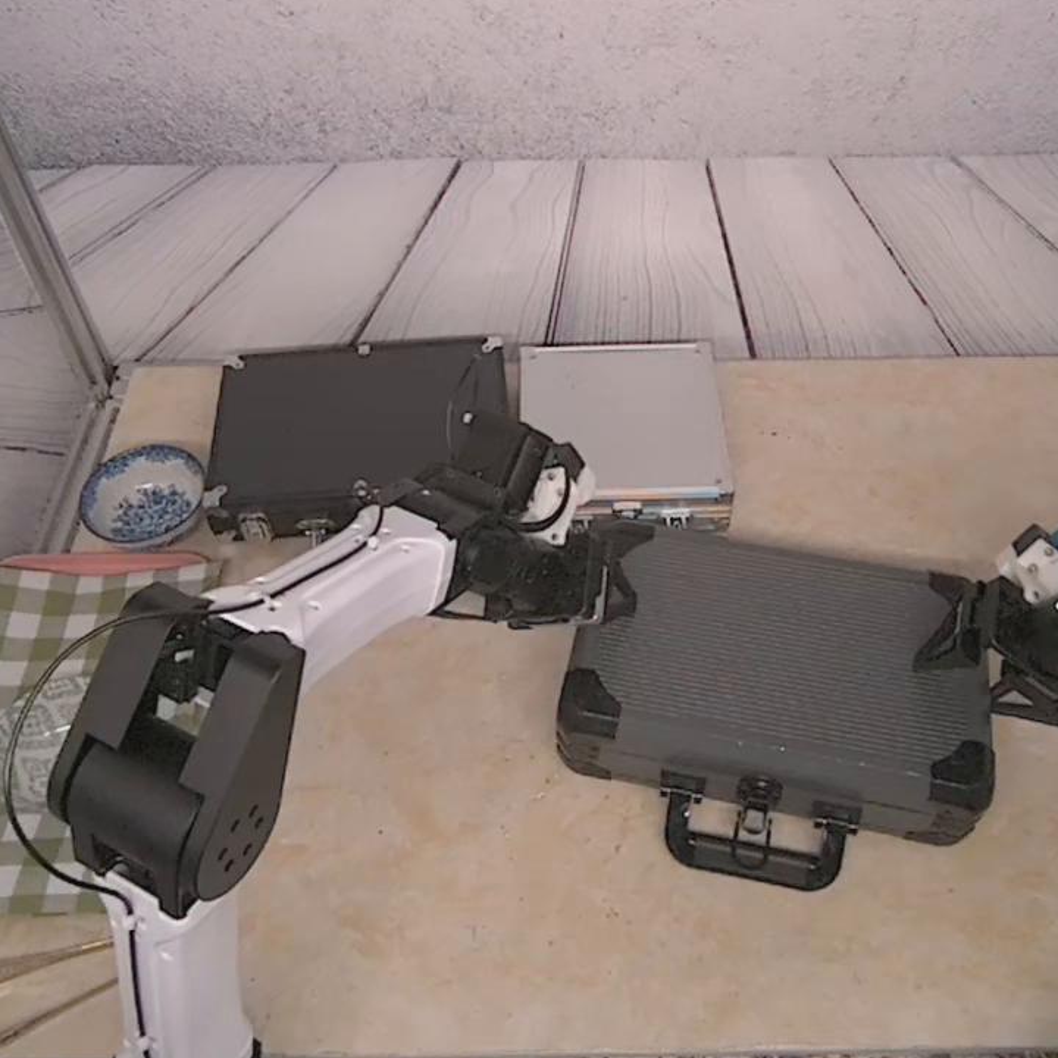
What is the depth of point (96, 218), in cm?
112.3
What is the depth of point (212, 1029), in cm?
61.7
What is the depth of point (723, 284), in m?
1.193
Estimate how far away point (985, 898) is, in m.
0.861
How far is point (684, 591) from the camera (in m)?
0.923
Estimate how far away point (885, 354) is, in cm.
126.5
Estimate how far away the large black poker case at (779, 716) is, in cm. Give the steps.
Actual size: about 33.2 cm
Edge pixels: (563, 678), (995, 753)
Apparent size = sqrt((995 - 563)^2 + (753 - 678)^2) = 438 px
Focal length: about 1110 px
Depth = focal length * actual size / apparent size = 1110 * 33.2 / 438 = 84.1 cm
